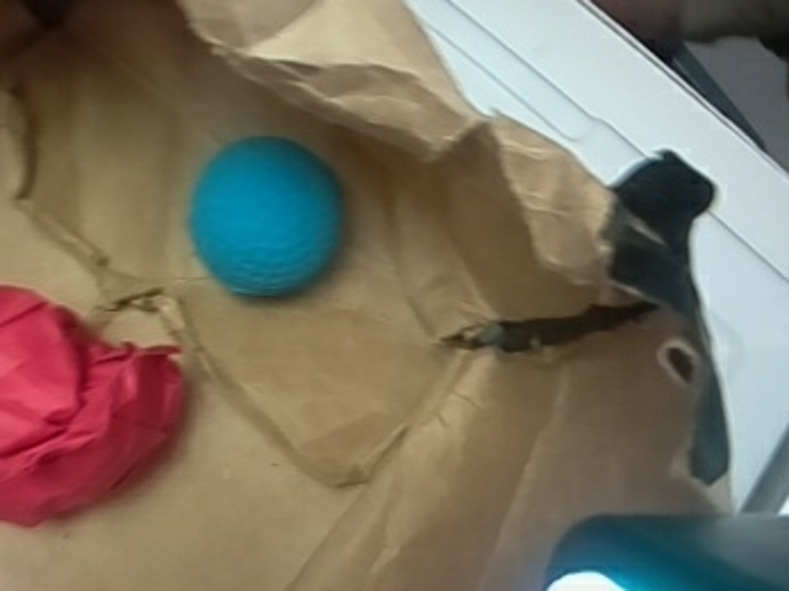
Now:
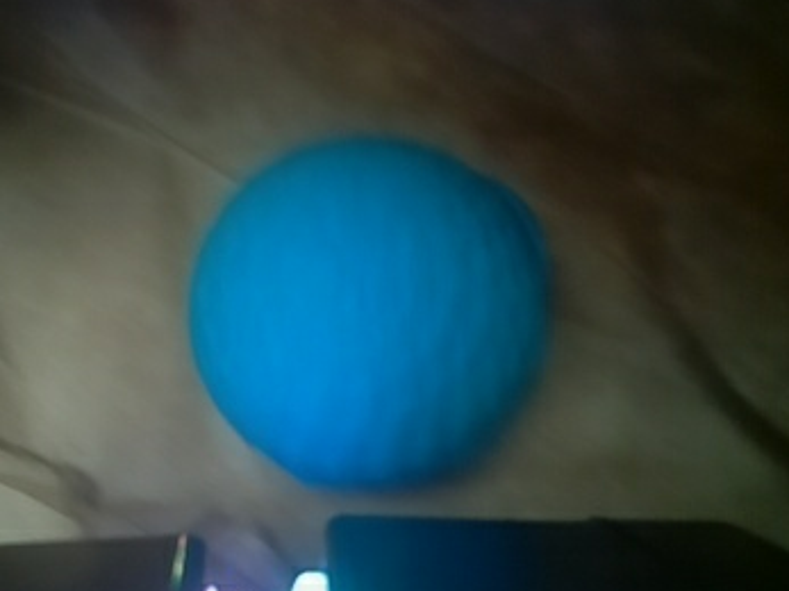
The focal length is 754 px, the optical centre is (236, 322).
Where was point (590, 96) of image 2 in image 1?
[377, 138]
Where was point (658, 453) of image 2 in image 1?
[372, 314]
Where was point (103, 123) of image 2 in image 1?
[149, 87]
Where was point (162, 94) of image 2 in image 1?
[182, 81]
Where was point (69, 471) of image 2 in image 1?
[97, 250]
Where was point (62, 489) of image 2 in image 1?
[92, 257]
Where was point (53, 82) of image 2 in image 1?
[129, 60]
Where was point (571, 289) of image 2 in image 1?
[355, 228]
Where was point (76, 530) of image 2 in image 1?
[93, 279]
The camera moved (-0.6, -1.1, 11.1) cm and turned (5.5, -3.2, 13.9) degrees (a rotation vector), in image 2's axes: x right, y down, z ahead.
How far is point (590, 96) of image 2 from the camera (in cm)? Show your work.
Match in image 1: (377, 138)
Lens distortion: small
Without the rotation = (377, 138) rotated by (-5.5, 3.2, -13.9) degrees = (378, 178)
Shift in x = 378 − 590 = -212 px
Pixels from centre = 378 − 236 = 142 px
Depth = (focal length × move right − pixels from centre × move ahead) ÷ shift = (754 × (-0.6) − 142 × 11.1) ÷ (-212) = (-452.4 − 1576.2) ÷ (-212) = -2028.6 ÷ (-212) = 9.6 cm
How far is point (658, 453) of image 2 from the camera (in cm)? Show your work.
Match in image 1: (372, 314)
Lens distortion: too large to triangulate
Estimated depth ≈ 10.0 cm
